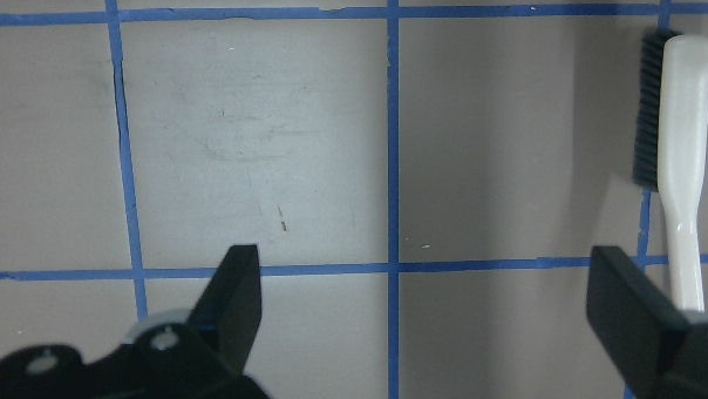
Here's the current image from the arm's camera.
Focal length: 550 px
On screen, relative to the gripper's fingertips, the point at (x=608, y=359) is lower.
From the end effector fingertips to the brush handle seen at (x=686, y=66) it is 369 millimeters.
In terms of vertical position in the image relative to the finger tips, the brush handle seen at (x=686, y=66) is further up.
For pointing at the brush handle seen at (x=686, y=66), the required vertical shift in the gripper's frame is up.
